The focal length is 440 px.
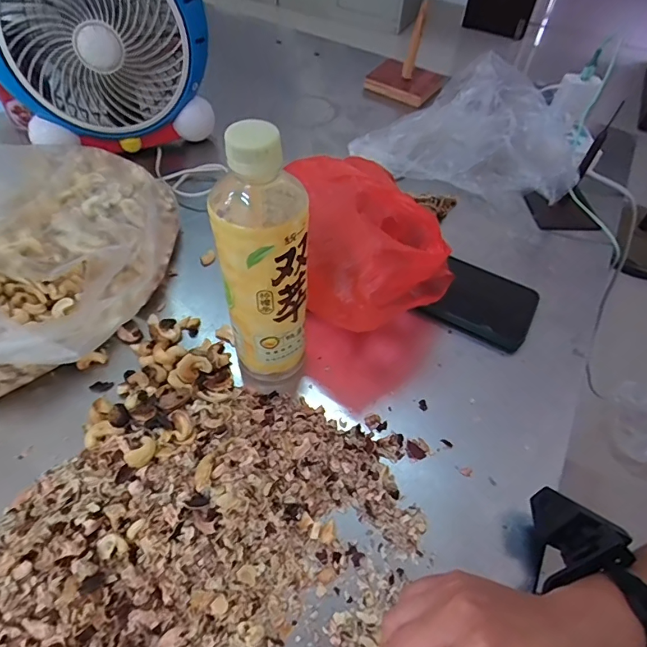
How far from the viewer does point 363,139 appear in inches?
24.04

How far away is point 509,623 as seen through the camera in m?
0.21

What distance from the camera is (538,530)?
11.89 inches

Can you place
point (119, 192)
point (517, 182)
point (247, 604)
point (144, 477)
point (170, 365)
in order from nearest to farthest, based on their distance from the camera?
point (247, 604) → point (144, 477) → point (170, 365) → point (119, 192) → point (517, 182)

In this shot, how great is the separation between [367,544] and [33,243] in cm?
36.6

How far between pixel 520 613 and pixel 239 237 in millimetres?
253

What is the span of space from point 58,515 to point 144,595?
8.6cm

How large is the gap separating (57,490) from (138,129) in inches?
17.65

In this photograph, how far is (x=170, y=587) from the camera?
27.5cm

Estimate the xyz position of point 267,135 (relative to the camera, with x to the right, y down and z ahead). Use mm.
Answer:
(-30, -101, 241)

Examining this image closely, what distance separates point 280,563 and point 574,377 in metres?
0.32

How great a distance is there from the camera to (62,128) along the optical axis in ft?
1.80

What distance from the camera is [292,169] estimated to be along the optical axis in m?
0.44

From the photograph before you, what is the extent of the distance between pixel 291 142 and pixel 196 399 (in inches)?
21.35

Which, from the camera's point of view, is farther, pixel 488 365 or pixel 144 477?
pixel 488 365

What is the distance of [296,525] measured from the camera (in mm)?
314

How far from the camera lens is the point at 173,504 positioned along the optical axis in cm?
29.7

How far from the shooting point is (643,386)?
122.9cm

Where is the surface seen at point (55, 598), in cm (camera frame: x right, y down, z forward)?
(-16.5, 16.9, 27.0)

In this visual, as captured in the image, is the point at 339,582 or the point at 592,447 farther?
the point at 592,447

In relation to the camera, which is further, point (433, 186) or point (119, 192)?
point (433, 186)

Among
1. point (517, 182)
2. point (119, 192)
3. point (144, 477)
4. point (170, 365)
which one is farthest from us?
point (517, 182)

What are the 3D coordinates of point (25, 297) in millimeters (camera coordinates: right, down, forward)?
(-245, -21, 368)
